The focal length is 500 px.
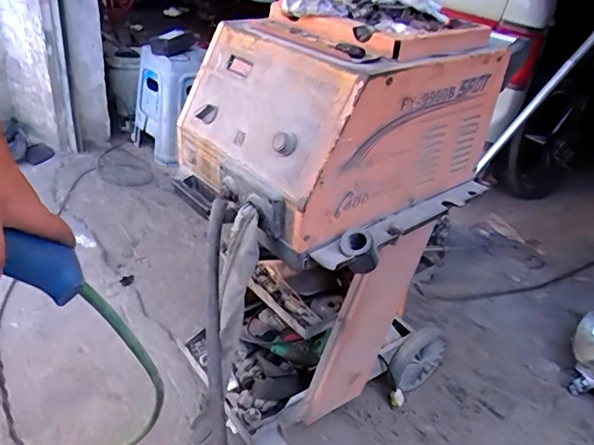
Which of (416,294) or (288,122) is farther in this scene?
(416,294)

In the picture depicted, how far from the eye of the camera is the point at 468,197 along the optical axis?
0.97 metres

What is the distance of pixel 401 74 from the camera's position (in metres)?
0.77

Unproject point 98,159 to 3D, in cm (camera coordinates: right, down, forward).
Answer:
(-94.8, -30.1, 237.4)

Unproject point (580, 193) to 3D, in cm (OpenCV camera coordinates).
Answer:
(127.6, -13.1, 223.3)

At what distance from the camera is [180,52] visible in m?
2.42

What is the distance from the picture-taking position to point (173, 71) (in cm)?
230.8

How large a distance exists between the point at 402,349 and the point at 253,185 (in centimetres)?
67.0

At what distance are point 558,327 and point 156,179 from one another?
167.7 cm

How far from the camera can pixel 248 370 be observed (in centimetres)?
120.3

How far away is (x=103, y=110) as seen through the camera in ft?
8.06

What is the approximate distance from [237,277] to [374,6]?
0.56m

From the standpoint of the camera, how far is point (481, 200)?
2107 mm

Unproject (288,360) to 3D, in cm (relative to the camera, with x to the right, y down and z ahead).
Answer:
(-2.1, 33.2, 119.3)

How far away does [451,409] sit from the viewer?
1287 millimetres

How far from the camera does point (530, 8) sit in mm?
2092

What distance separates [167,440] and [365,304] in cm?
58.3

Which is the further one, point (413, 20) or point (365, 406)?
point (365, 406)

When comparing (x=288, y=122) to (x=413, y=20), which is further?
(x=413, y=20)

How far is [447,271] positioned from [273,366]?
889mm

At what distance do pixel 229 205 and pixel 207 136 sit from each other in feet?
0.46

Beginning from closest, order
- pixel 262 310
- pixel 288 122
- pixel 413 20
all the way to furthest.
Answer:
pixel 288 122
pixel 413 20
pixel 262 310

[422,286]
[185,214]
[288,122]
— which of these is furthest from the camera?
[185,214]
